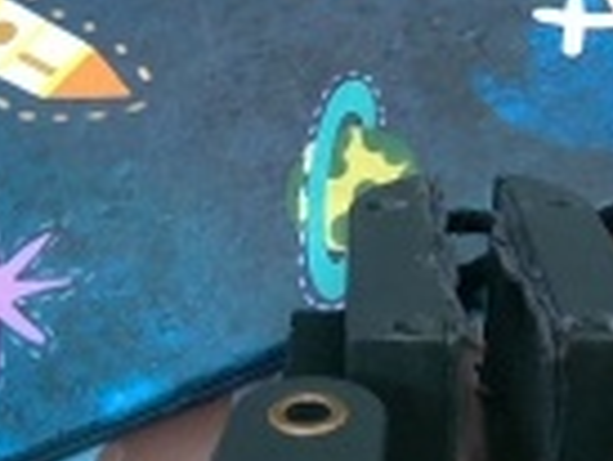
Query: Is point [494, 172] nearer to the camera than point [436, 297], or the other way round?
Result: Point [436, 297].
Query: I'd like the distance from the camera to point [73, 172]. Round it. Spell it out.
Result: Five inches.
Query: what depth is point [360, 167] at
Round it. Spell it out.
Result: Five inches.
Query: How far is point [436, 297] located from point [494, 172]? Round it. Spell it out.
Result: One inch.
